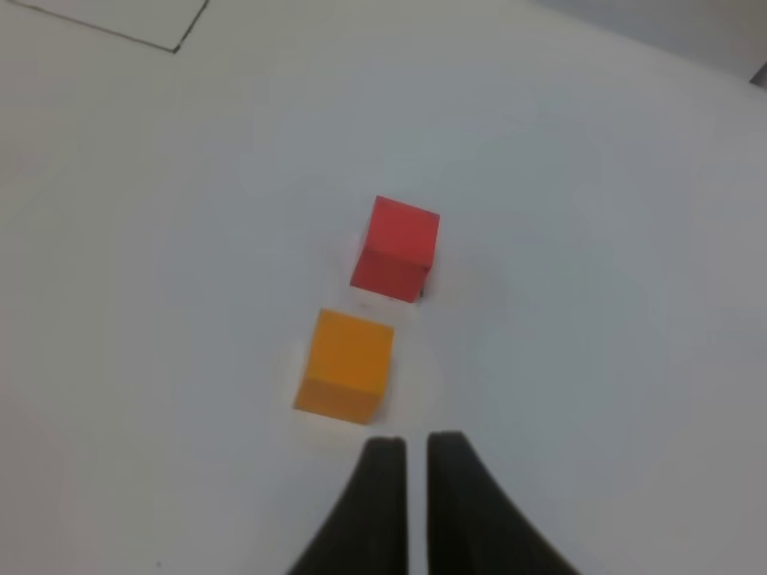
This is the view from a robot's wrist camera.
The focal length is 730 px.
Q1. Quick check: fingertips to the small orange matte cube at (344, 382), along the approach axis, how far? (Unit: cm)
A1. ~20.4 cm

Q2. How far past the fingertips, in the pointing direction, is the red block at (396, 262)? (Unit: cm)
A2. ~27.9 cm

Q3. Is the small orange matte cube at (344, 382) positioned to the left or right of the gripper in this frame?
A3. Left

